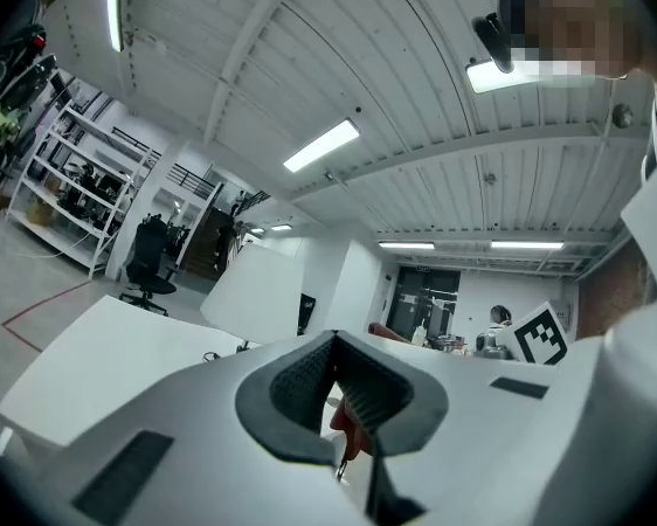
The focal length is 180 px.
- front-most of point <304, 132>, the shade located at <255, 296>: the shade located at <255, 296>
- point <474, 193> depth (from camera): 1.92 meters
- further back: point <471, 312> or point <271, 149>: point <471, 312>
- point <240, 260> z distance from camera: 0.35 meters
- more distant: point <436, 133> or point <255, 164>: point <255, 164>
